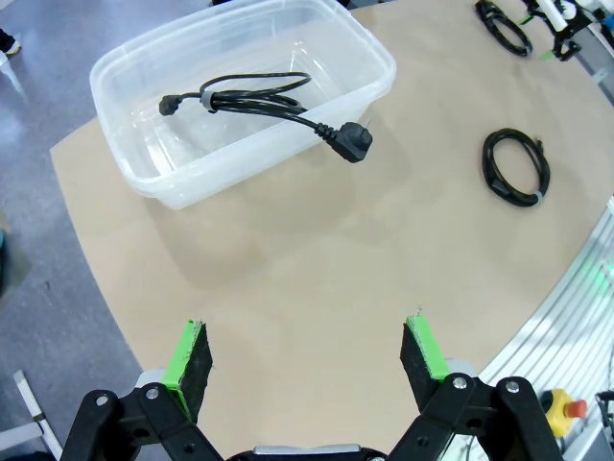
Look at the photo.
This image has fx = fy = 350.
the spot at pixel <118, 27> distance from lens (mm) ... 1541
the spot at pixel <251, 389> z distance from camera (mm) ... 362
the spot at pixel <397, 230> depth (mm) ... 438
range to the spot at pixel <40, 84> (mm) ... 1389
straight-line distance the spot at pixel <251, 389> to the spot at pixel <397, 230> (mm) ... 265
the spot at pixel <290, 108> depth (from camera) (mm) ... 319
